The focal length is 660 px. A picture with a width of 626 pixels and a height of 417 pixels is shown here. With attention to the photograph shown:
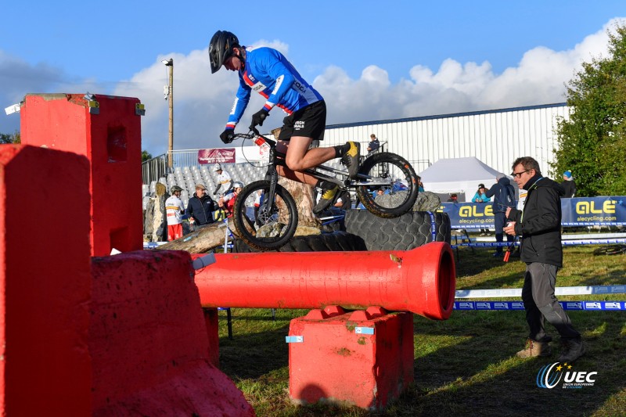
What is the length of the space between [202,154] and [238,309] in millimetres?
24121

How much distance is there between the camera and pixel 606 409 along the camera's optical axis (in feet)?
16.8

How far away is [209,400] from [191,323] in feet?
1.12

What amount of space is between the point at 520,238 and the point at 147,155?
218 ft

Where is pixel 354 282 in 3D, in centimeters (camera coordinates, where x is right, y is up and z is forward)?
(34, -60, 534)

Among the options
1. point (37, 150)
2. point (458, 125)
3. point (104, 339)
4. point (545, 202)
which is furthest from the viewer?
point (458, 125)

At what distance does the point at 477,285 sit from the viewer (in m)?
11.3

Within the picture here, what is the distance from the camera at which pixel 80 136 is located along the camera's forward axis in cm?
383

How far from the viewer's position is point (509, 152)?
135 ft

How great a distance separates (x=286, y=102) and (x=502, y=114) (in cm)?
3738

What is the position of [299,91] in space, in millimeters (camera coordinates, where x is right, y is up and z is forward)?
(-132, 1129, 6379)

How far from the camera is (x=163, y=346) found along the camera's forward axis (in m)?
2.74

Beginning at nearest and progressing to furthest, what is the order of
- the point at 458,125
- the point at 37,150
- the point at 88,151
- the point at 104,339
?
1. the point at 37,150
2. the point at 104,339
3. the point at 88,151
4. the point at 458,125

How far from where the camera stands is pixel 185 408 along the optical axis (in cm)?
265

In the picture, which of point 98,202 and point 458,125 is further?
point 458,125

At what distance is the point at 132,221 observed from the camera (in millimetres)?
4125

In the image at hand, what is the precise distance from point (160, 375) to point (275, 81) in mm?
4126

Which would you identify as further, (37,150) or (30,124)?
(30,124)

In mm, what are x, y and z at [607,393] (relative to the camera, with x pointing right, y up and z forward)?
(2437, -1528, 5484)

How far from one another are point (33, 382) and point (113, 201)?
7.10 ft

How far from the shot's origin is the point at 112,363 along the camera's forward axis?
97.3 inches

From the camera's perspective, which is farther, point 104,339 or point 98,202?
point 98,202

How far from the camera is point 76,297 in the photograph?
205 centimetres
